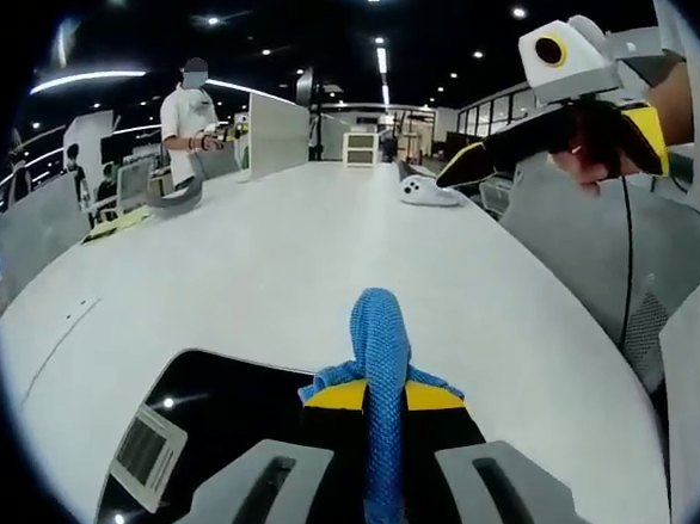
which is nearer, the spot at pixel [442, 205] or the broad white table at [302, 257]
broad white table at [302, 257]

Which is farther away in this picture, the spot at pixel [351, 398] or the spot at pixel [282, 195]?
spot at pixel [282, 195]

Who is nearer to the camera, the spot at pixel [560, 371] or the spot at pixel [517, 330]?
spot at pixel [560, 371]

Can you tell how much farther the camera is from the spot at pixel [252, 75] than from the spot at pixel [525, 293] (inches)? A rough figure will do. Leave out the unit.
151

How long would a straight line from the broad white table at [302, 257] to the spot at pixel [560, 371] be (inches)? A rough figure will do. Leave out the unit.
11

